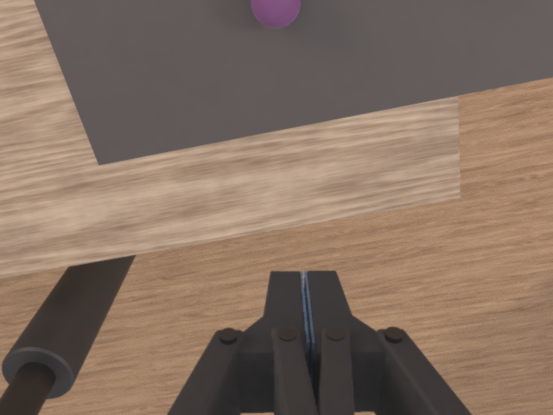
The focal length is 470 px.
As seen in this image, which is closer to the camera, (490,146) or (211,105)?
(211,105)

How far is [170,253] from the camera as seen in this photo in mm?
1261

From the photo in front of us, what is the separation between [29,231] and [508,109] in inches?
40.66

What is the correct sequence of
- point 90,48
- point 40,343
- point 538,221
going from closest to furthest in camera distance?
point 90,48, point 40,343, point 538,221

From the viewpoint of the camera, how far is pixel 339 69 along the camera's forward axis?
446mm

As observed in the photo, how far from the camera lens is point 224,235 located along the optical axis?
52.9 cm

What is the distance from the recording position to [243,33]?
16.94 inches

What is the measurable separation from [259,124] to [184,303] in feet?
3.178

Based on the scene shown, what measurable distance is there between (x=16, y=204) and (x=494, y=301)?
126.6 cm

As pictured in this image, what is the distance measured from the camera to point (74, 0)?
0.417 metres

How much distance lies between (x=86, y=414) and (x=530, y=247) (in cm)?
145.7

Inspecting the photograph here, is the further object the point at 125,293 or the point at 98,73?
the point at 125,293

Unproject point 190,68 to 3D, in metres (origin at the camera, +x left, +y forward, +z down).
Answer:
(0.082, 0.444, -0.132)

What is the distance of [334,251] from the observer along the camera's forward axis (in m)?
1.263

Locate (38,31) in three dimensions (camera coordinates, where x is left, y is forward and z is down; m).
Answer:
(0.220, 0.431, -0.162)

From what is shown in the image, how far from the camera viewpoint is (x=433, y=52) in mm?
439

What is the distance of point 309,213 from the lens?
1.696ft
